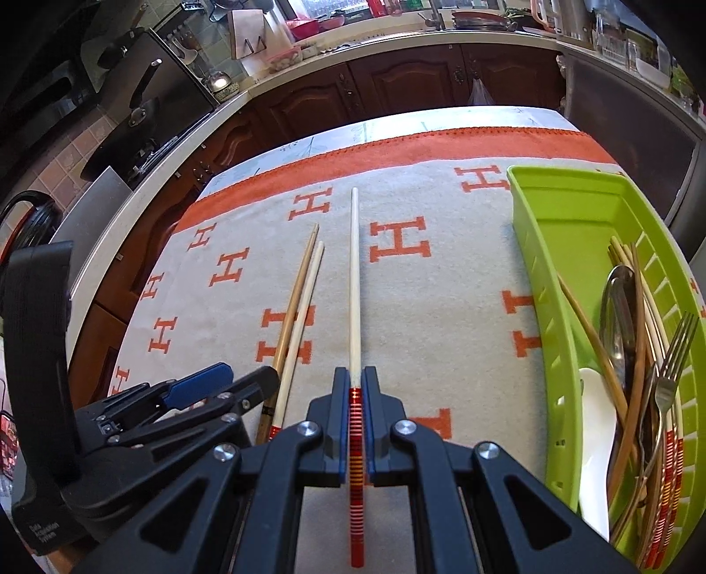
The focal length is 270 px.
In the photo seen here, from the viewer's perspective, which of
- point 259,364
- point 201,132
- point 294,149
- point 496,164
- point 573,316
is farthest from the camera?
point 201,132

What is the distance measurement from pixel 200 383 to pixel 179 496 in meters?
0.132

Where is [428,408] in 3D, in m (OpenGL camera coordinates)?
(0.041, -0.057, -0.136)

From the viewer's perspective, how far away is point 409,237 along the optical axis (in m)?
0.201

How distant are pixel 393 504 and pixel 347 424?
0.243 ft

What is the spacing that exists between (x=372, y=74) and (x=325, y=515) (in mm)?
981

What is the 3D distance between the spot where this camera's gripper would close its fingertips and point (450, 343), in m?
0.061

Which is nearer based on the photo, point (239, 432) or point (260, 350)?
point (239, 432)

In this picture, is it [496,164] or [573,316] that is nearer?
[573,316]

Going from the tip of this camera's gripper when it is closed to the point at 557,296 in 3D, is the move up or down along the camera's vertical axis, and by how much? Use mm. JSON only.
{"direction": "up", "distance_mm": 40}

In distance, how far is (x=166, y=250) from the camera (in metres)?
0.356

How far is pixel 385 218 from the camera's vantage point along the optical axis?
220 mm

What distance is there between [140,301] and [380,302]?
35.7cm

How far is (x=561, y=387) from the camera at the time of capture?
92 millimetres

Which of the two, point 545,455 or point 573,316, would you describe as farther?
point 573,316

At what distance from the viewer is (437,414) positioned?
13.3 centimetres

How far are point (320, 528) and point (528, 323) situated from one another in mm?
173

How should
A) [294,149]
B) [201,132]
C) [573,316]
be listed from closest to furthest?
[573,316] → [294,149] → [201,132]

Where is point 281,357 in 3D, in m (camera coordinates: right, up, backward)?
(-0.050, -0.037, -0.180)

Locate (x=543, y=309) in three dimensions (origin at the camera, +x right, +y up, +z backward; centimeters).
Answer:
(10.5, -0.3, -12.3)

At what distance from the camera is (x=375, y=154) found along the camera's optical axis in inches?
11.18

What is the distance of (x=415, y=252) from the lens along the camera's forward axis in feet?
0.630

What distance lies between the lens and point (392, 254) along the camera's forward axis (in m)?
0.198

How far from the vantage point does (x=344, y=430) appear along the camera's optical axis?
3.17 inches

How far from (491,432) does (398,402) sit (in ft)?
0.217

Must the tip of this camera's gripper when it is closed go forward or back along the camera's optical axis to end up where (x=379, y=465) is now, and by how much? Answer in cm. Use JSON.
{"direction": "back", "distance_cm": 6.1}

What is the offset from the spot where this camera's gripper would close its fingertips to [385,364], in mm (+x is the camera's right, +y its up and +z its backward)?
(18, 1, -28)
